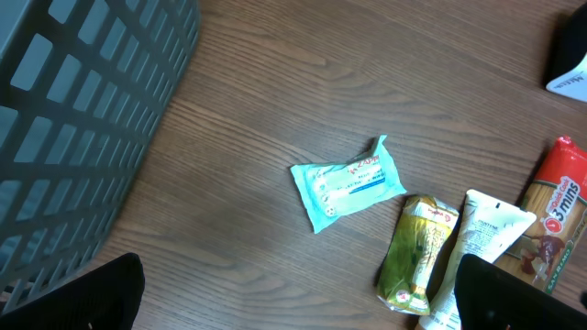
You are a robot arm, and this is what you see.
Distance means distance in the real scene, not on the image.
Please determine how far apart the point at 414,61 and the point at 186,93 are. 11.8 in
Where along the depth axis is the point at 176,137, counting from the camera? 14.3 in
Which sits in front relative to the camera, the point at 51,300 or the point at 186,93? the point at 51,300
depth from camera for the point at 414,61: 15.7 in
